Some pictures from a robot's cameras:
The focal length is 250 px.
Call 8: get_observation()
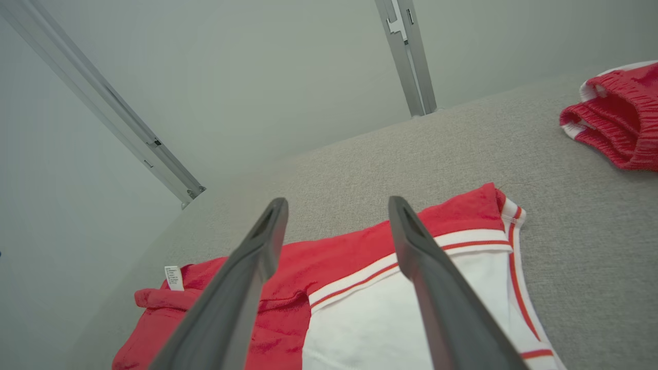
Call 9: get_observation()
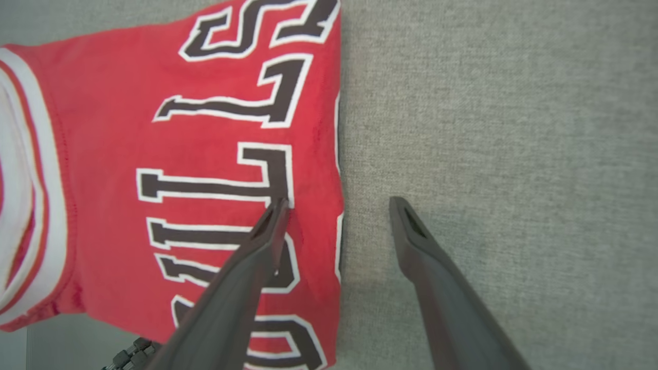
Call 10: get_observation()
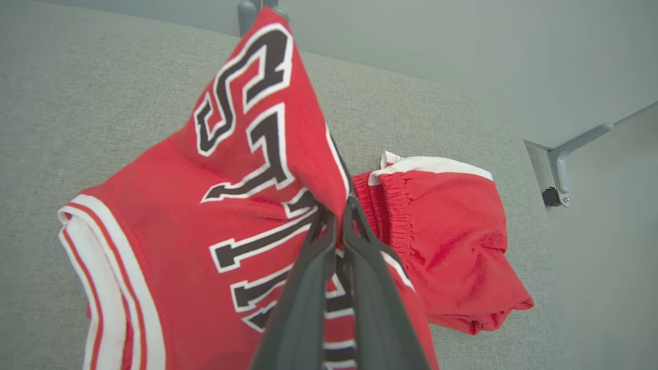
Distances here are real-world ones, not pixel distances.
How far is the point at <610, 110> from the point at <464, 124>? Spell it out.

Sixty-three centimetres

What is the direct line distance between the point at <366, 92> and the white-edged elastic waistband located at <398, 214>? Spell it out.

Nineteen centimetres

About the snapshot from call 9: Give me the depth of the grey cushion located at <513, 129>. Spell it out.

Ten centimetres

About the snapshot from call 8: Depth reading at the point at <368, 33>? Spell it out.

Sixty-four centimetres

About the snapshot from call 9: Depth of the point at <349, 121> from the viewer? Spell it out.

Eleven centimetres

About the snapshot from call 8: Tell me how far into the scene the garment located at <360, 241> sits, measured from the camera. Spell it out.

Twenty-four centimetres

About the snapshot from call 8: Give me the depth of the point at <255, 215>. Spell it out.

Forty-two centimetres

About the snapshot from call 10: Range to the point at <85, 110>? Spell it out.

Twenty-two centimetres

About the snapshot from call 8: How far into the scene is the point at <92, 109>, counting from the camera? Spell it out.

Ninety-two centimetres

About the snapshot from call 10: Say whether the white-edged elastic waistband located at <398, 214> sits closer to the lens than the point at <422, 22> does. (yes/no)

Yes

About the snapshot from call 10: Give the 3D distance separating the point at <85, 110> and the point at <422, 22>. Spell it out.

Fifty-nine centimetres

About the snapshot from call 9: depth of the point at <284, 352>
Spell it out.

Ten centimetres

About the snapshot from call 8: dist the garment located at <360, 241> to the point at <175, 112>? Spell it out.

Ninety-nine centimetres

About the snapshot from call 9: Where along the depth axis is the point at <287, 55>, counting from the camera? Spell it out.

Ten centimetres

